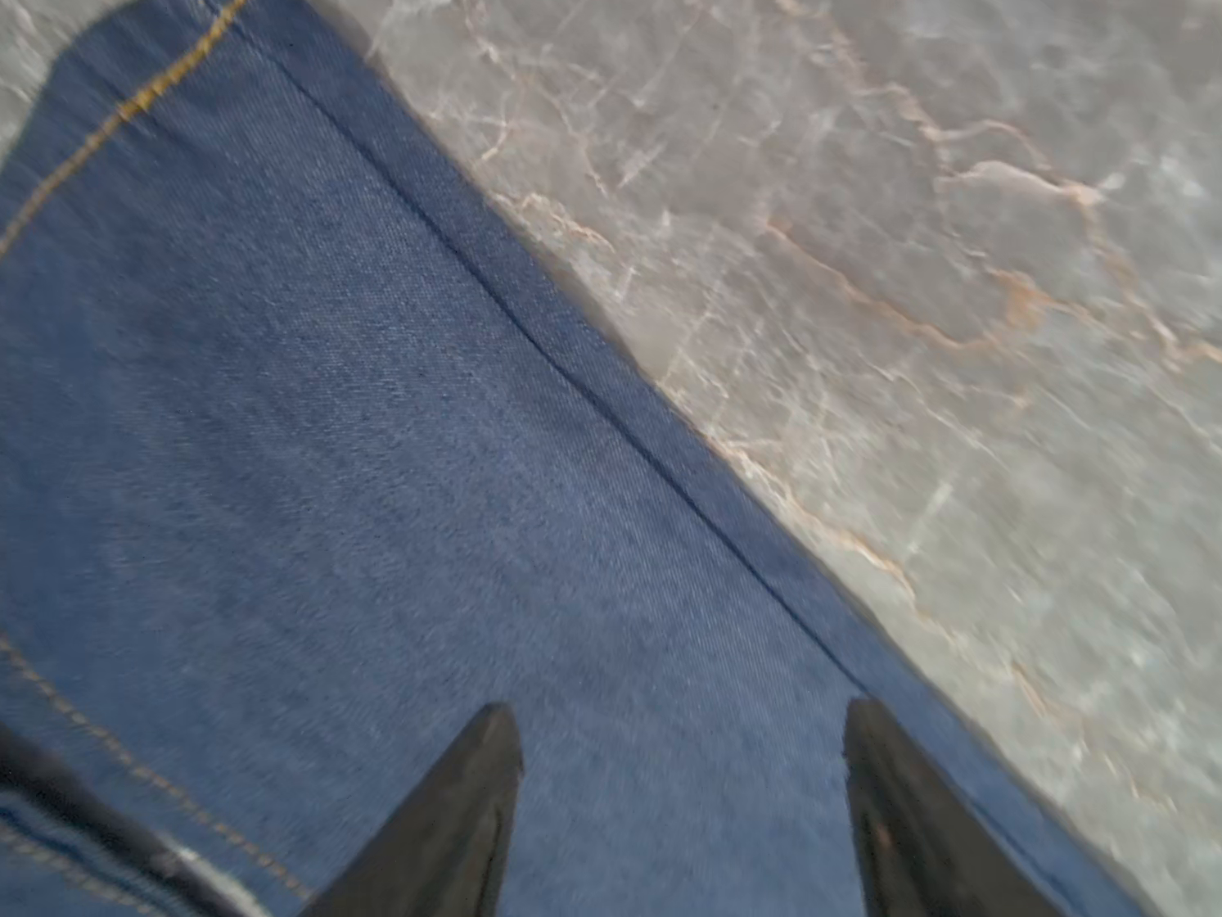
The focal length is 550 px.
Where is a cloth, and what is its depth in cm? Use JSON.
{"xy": [287, 493], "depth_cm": 13.4}
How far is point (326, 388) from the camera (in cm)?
13.1
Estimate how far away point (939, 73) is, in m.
0.129
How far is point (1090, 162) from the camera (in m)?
0.135
